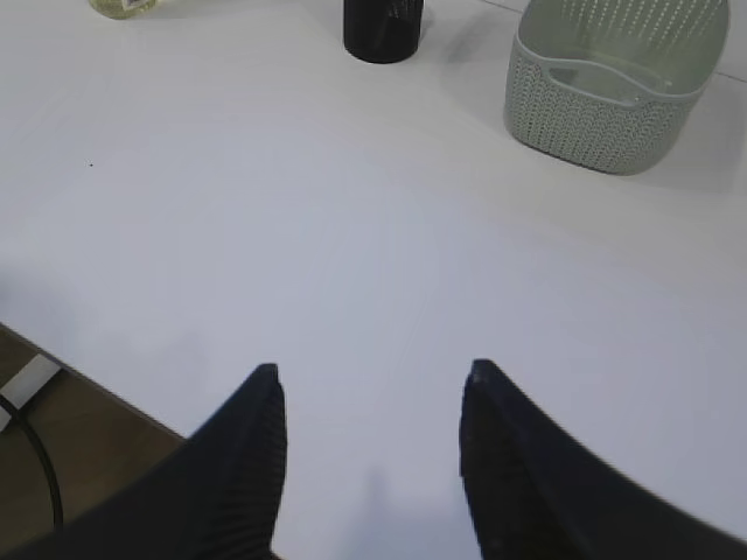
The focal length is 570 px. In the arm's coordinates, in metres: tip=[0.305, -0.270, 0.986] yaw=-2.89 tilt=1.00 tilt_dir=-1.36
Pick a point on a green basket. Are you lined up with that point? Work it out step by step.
Green basket: pixel (611, 75)
Going straight down, the gripper lands at: (339, 529)
Gap right in the image ~ 0.191 m
Gap up in the image ~ 0.292 m
Image right, in the arm's axes = (cos(yaw), sin(yaw)) = (cos(-2.89), sin(-2.89)) = (-0.969, -0.249)
Image up, in the arm's axes = (-sin(yaw), cos(yaw)) = (0.249, -0.969)
Move = gap right * image right + gap up * image up = 0.191 * (-0.969, -0.249) + 0.292 * (0.249, -0.969) = (-0.112, -0.331) m
Goal = tip + move = (0.305, -0.270) + (-0.112, -0.331) = (0.193, -0.601) m
Distance to move = sqrt((-0.112)**2 + (-0.331)**2) = 0.349 m
Lined up (within 0.02 m)? 0.349 >= 0.02, so no
